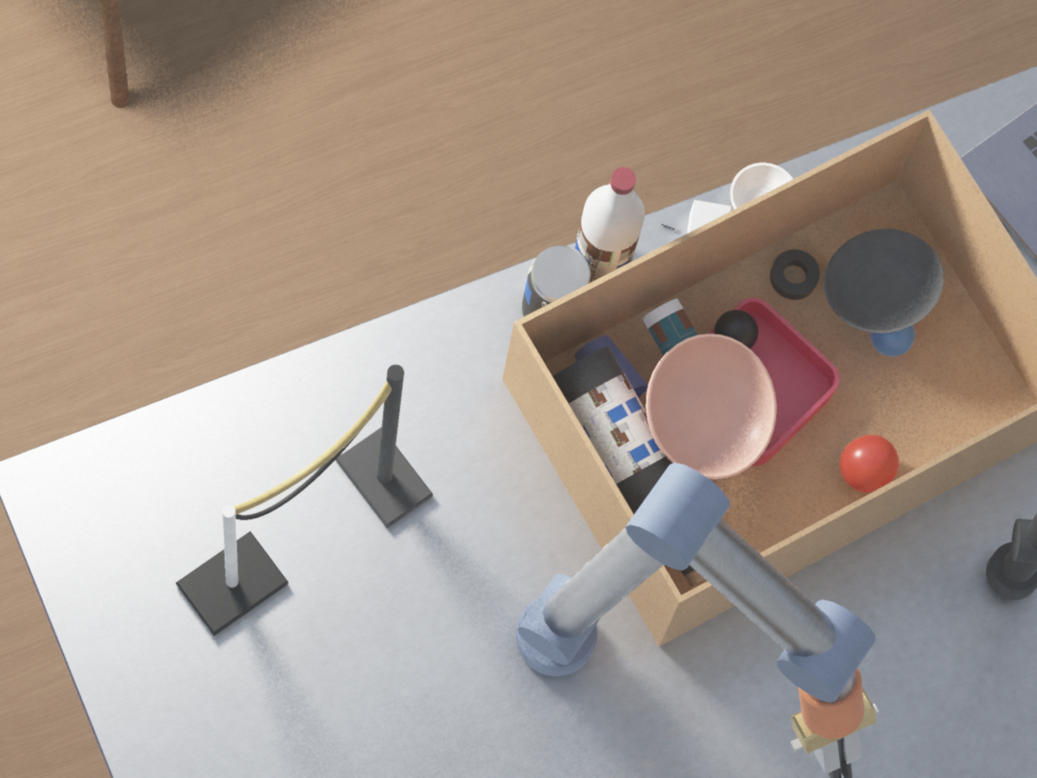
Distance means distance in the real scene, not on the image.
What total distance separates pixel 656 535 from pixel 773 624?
0.211 m

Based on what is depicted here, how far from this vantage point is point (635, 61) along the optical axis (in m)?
5.104

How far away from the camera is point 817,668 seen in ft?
11.709

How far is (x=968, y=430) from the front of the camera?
4266 millimetres

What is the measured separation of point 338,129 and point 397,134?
0.091 metres

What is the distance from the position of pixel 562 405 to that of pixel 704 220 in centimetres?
40.5

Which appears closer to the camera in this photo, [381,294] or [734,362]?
[734,362]

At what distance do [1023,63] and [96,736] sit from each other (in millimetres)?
1931

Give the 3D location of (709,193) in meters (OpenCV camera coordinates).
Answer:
(0.251, -0.256, 4.346)

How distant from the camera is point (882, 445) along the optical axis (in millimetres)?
4176

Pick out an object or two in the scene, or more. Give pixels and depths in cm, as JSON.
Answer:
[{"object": "bottle", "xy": [611, 225], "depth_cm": 409.6}, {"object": "ball", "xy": [738, 327], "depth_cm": 419.3}]

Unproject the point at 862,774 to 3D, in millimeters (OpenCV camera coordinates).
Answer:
(427, 478, 4118)

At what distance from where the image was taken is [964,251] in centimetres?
426.6

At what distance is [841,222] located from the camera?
434.3cm

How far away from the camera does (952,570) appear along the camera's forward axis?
13.809 ft

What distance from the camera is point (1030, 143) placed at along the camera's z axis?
438.6 cm

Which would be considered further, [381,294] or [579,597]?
[381,294]

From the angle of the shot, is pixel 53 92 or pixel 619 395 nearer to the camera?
pixel 619 395
